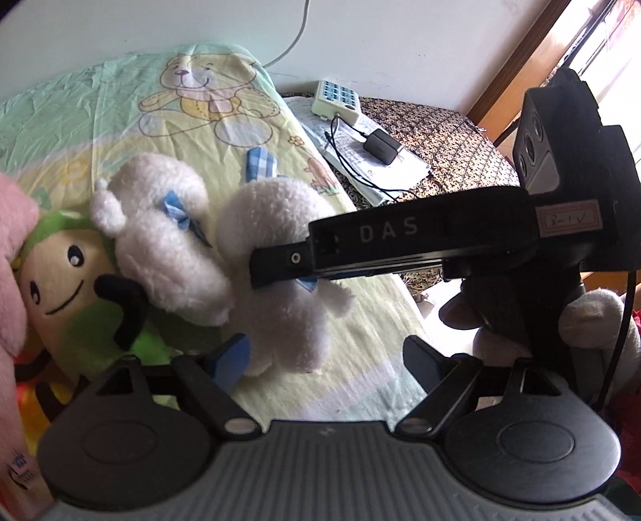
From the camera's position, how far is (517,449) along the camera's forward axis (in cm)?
4.5

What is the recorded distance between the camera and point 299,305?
16.1cm

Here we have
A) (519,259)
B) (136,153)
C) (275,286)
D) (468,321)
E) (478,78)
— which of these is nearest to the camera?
(519,259)

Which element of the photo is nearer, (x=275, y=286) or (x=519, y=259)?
(x=519, y=259)

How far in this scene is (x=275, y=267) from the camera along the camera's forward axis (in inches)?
5.70

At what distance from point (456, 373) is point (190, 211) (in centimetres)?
16.1

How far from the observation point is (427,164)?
1.940ft

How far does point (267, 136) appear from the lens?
0.996ft

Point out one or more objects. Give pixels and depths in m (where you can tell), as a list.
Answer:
- green doll [60, 280]
- rabbit [280, 304]: 0.157 m

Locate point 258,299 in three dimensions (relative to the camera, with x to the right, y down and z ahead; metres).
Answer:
(-0.037, 0.018, 0.158)

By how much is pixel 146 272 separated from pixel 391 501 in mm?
122

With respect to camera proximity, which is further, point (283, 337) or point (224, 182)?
point (224, 182)

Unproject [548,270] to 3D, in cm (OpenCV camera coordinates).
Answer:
(9.9, 0.2, 10.7)

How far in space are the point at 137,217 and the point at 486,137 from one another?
1.125 metres

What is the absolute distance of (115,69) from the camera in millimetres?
292

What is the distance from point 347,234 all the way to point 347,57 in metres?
0.666

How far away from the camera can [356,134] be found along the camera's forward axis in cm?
56.9

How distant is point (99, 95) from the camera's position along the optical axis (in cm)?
25.8
